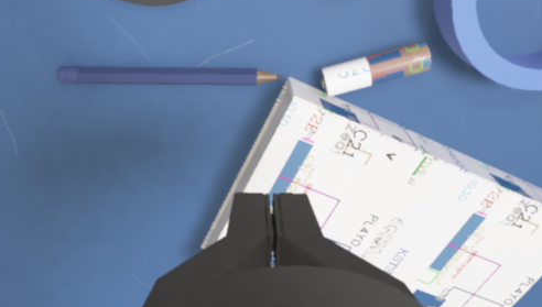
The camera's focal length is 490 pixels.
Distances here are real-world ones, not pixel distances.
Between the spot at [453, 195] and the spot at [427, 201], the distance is 13 mm.
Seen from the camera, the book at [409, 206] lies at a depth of 260 mm.
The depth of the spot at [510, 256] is 278 mm.
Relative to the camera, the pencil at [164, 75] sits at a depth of 242 mm.
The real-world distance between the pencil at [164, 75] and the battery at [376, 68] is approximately 103 mm.
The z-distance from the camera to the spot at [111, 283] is 311 mm.
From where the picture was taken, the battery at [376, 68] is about 242 mm away.
